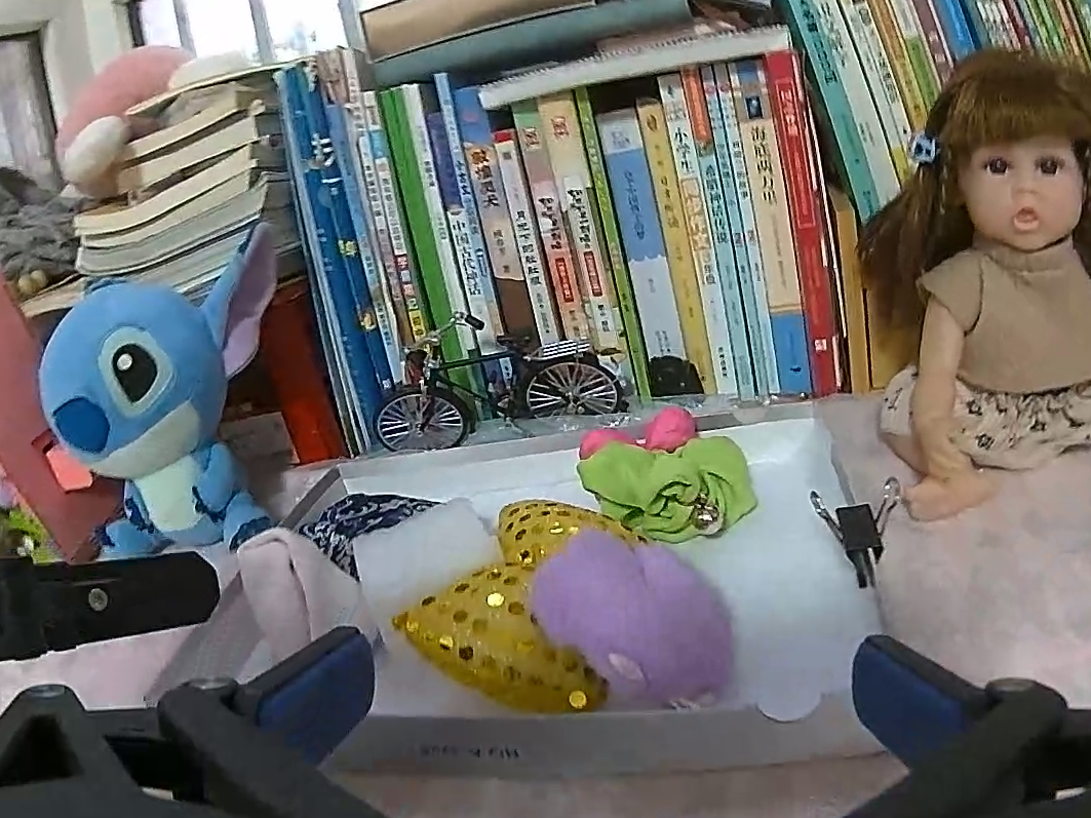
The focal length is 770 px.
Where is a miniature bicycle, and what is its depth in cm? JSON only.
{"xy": [498, 392], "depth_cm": 53.4}
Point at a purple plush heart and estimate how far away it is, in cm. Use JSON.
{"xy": [640, 613], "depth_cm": 26.0}
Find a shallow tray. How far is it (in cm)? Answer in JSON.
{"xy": [587, 746], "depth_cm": 24.2}
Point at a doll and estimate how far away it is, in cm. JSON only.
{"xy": [1018, 293], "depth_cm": 36.4}
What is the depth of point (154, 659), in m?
0.35
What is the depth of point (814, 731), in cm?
23.2
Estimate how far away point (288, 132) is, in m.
0.46
